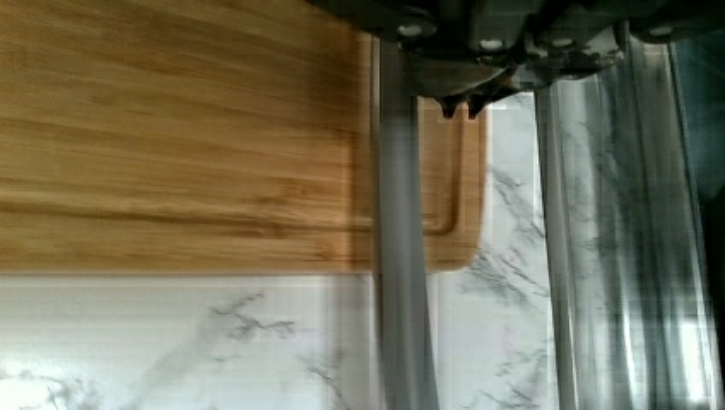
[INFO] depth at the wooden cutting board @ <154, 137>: 0.163 m.
